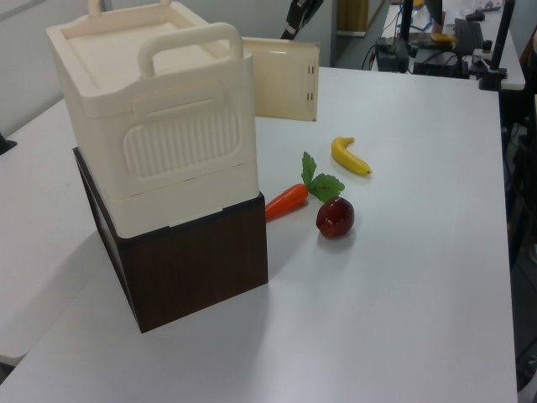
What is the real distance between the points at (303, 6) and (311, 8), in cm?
4.2
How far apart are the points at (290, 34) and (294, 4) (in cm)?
8.0
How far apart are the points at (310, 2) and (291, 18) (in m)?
0.048
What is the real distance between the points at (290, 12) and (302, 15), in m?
0.023
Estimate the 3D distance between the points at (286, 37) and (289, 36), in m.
0.006
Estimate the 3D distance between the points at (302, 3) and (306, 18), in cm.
4.9
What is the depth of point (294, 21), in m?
0.921
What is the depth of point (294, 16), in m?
0.903
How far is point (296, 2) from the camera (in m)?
0.875
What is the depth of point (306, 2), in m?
0.889
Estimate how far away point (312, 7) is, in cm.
91.1
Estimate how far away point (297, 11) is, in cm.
88.6
